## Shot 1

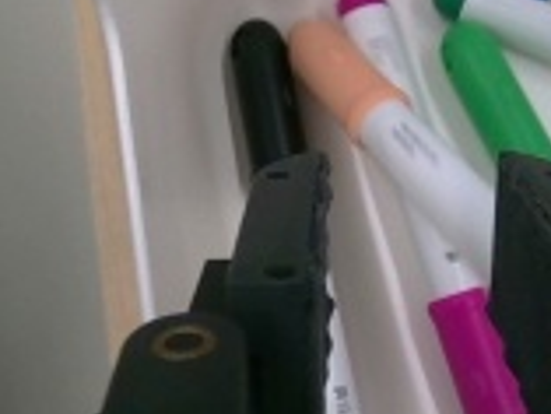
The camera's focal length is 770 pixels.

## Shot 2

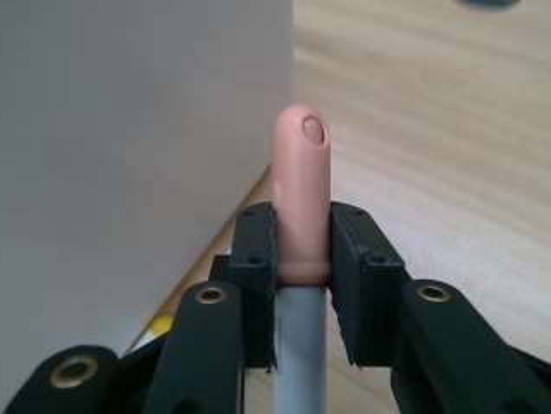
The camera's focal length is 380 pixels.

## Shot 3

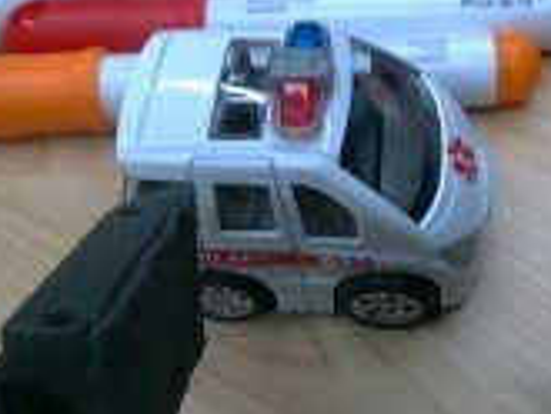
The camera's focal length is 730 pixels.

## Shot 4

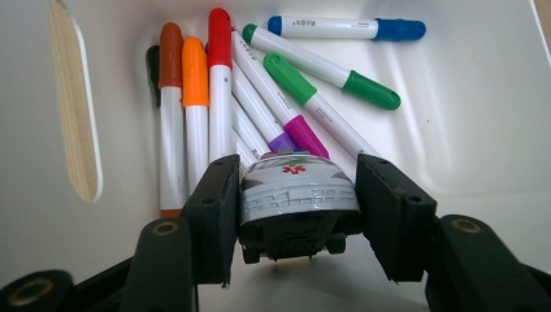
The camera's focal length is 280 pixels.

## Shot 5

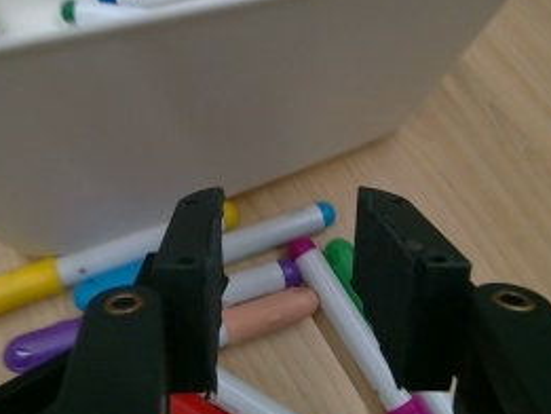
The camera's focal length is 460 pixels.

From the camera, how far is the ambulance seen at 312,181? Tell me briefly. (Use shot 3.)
I'd estimate 10.8 centimetres.
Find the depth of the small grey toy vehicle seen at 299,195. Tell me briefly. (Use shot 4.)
About 8.6 centimetres from the camera.
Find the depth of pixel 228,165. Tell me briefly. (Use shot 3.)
Roughly 11.0 centimetres.
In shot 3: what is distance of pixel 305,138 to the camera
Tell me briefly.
Estimated at 11.0 centimetres.
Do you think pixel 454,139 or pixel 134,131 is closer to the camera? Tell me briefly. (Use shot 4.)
The closer one is pixel 134,131.
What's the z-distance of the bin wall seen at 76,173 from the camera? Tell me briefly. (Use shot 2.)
8.7 centimetres, roughly.
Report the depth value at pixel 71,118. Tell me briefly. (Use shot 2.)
I'd say 7.8 centimetres.
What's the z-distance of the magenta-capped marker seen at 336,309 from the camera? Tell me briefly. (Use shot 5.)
Estimated at 22.4 centimetres.
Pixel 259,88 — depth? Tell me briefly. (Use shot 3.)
Approximately 11.7 centimetres.
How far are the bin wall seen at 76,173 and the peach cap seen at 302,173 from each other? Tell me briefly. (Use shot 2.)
About 5.4 centimetres.
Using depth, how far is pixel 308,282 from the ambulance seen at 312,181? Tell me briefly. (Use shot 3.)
About 2.2 centimetres, straight-line.
